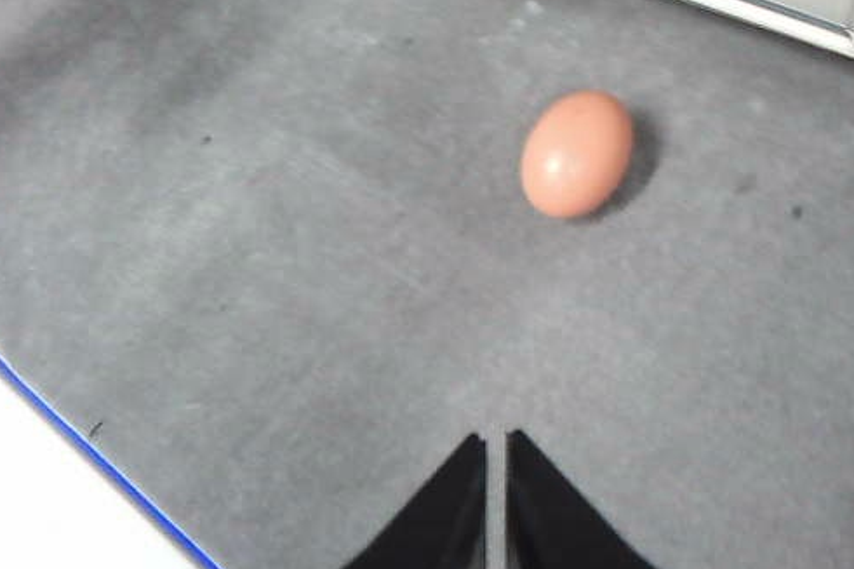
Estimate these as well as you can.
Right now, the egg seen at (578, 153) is 216mm from the gripper tips.
